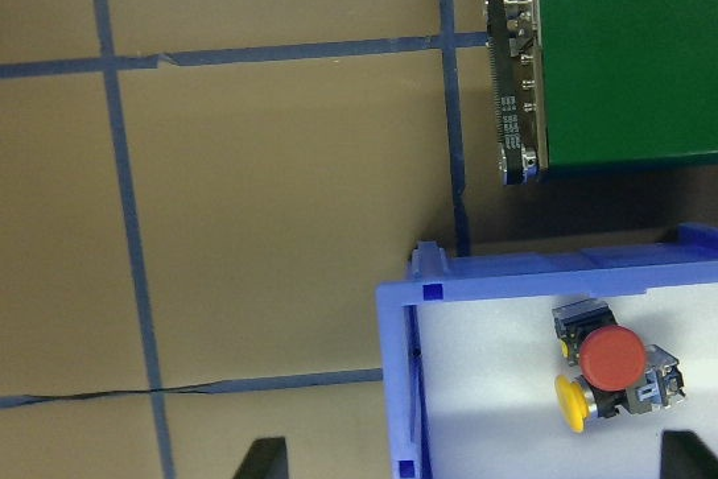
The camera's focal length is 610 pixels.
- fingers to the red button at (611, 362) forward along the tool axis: 196 millimetres
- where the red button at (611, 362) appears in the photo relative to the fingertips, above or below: above
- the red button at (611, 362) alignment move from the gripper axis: right 96 millimetres and down 41 millimetres
